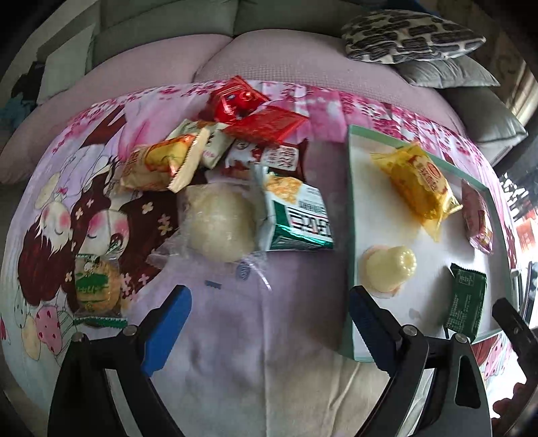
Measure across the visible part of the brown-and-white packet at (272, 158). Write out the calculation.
Real size ≈ 7.1 cm
Opposite edges: (225, 157), (304, 160)
Size in the image = sqrt((304 - 225)^2 + (160 - 157)^2) = 79 px
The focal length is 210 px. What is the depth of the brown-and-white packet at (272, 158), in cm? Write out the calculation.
Depth = focal length * real size / size in the image = 210 * 7.1 / 79 = 18.9 cm
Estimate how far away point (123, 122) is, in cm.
22.1
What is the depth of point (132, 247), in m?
0.160
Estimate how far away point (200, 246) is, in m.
0.122
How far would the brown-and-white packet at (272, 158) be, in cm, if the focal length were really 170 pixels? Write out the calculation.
Depth = focal length * real size / size in the image = 170 * 7.1 / 79 = 15.3 cm
